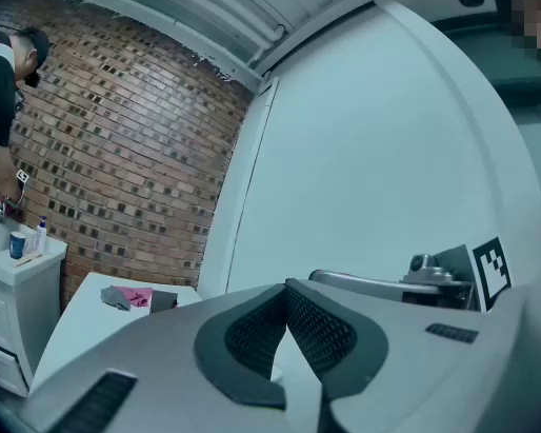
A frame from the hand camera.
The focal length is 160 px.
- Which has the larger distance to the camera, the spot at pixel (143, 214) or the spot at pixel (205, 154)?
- The spot at pixel (205, 154).
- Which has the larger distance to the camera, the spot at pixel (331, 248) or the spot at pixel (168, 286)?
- The spot at pixel (168, 286).
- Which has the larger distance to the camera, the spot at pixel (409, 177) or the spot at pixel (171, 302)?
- The spot at pixel (171, 302).
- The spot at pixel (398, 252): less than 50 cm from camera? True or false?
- True.
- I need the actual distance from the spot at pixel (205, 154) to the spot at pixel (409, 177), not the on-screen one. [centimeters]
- 115.4 cm.
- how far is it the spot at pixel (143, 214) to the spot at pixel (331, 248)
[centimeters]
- 99.3 cm.
